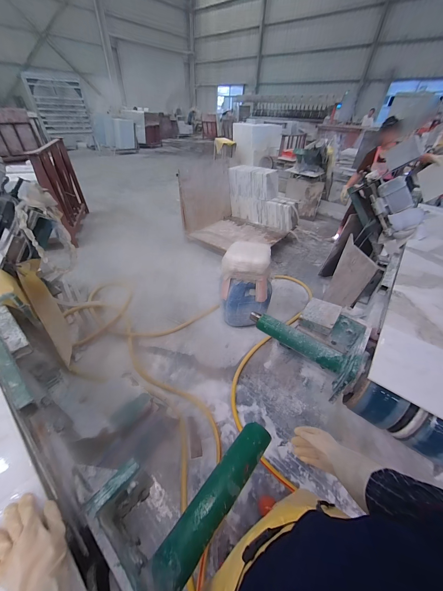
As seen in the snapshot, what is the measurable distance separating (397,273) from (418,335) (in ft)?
1.532

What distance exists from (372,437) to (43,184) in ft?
10.922

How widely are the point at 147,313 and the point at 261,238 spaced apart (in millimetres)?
1506

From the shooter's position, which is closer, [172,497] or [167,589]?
[167,589]

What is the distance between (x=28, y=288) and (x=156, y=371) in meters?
0.864

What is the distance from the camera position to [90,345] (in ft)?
5.387

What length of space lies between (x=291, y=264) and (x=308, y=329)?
126.3cm

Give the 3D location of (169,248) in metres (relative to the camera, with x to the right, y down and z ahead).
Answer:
(-0.623, -0.572, 2.628)

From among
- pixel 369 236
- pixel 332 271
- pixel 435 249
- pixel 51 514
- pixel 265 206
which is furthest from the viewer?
pixel 265 206

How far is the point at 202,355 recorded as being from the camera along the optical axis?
1621mm

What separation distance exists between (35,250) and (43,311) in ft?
1.118

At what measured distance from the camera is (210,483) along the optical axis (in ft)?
1.954

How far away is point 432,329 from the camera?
0.865 metres

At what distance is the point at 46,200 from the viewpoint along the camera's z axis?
1034 mm

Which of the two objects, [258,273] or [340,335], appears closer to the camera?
[340,335]

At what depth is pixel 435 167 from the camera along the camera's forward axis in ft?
5.968

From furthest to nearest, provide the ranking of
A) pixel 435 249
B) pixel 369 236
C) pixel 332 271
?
1. pixel 332 271
2. pixel 369 236
3. pixel 435 249

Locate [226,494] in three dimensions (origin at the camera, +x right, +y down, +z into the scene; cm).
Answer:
(1.2, 51.4, 56.2)

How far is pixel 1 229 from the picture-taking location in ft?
3.473

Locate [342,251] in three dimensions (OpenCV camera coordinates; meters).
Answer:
(1.128, -0.413, 2.036)

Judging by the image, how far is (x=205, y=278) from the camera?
86.83 inches

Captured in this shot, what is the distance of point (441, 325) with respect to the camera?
0.919m

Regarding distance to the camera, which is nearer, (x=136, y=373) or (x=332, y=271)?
(x=136, y=373)
